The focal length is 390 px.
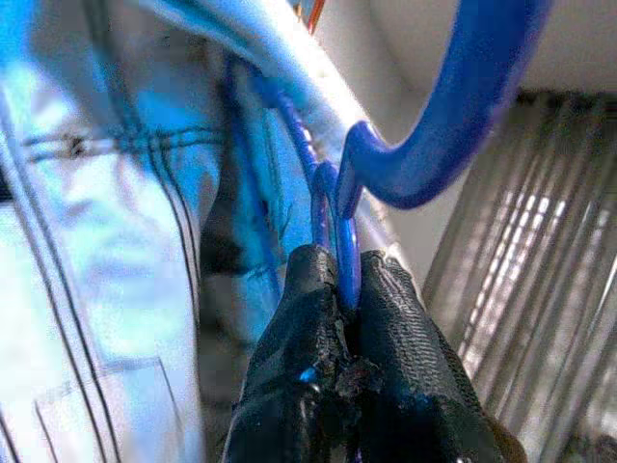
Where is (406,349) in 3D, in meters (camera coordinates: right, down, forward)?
(0.016, 0.019, 0.062)

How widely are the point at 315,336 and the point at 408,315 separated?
16mm

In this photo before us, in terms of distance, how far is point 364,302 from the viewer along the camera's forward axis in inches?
2.89

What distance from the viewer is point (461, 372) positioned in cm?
6.4

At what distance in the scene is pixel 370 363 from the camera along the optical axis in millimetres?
62

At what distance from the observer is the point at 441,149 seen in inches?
2.87

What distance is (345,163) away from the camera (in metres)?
0.07

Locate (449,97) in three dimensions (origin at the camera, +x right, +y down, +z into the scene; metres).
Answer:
(0.026, -0.024, 0.072)

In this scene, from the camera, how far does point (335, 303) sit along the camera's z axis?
0.07 m

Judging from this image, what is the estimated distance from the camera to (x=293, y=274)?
0.263 feet

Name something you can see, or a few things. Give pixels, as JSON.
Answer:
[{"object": "shirt", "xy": [106, 242]}, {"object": "purple-blue hanger", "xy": [453, 106]}]

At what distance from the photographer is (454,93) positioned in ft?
0.23
